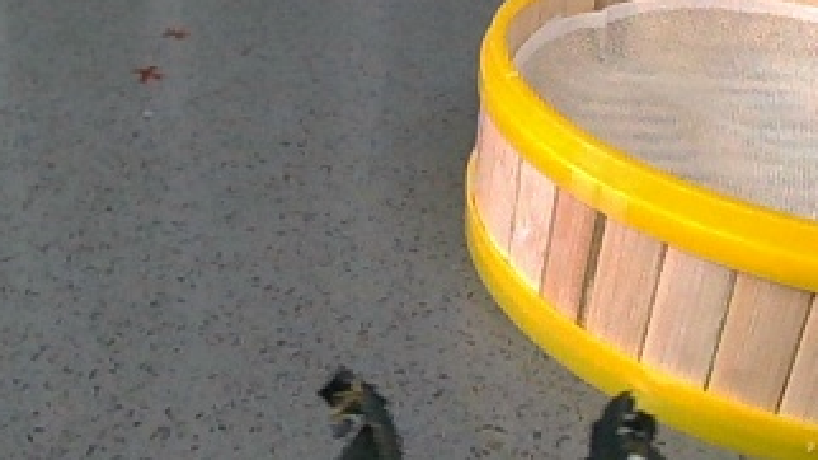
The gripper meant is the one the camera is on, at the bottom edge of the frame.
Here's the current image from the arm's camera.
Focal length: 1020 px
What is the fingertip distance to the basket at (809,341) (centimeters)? 15.9
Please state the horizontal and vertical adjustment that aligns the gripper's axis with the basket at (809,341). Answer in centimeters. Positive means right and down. [8.8, 6.9]
